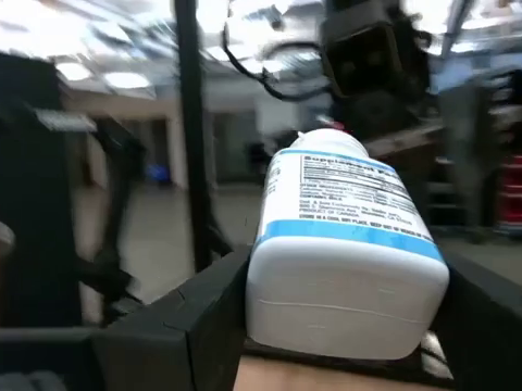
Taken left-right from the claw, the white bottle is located 1 mm right.
